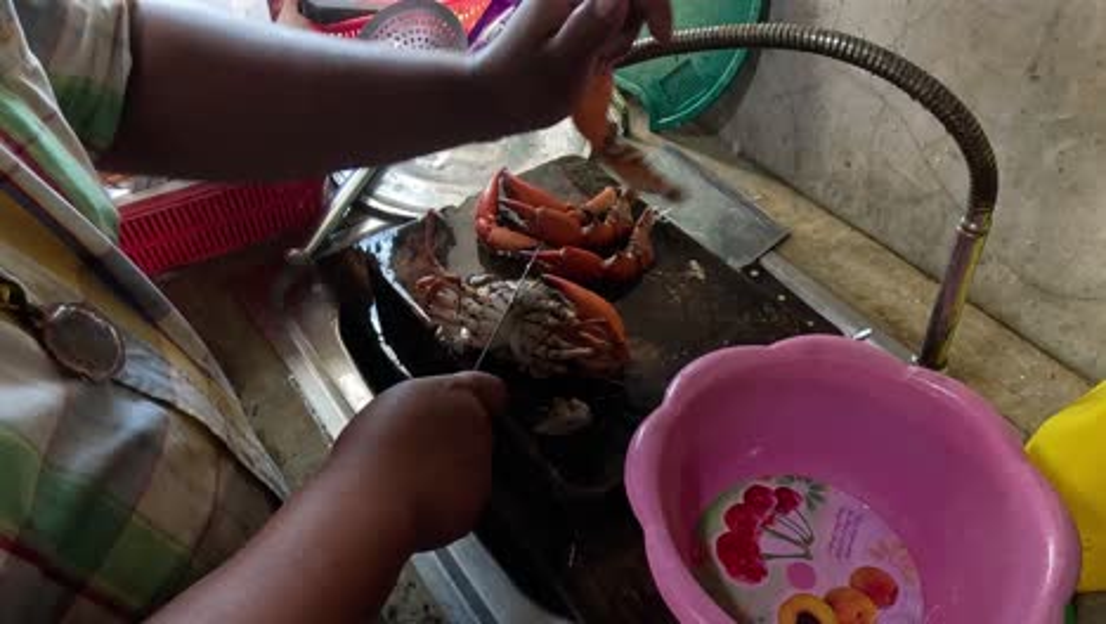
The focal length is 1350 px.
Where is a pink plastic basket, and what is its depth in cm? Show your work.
Pixel: (213, 221)
Endpoints: (119, 242), (320, 199)
Apparent span = √((320 - 119)² + (242 - 199)²) = 206 px
Physical span ≈ 19.7 cm
Depth = focal length · physical span / apparent span = 1350 · 19.7 / 206 = 129.1 cm
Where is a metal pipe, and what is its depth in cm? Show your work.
Pixel: (908, 86)
Endpoints: (762, 24), (984, 242)
Apparent span = √((984 - 762)² + (242 - 24)²) = 311 px
Physical span ≈ 23.2 cm
Depth = focal length · physical span / apparent span = 1350 · 23.2 / 311 = 100.7 cm
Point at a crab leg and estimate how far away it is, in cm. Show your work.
Pixel: (594, 313)
Endpoints: (551, 275), (627, 358)
Apparent span = √((627 - 551)² + (358 - 275)²) = 113 px
Physical span ≈ 9.1 cm
Depth = focal length · physical span / apparent span = 1350 · 9.1 / 113 = 108.7 cm
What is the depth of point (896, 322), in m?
1.279
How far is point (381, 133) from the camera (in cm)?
101.2
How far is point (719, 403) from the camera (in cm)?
94.0
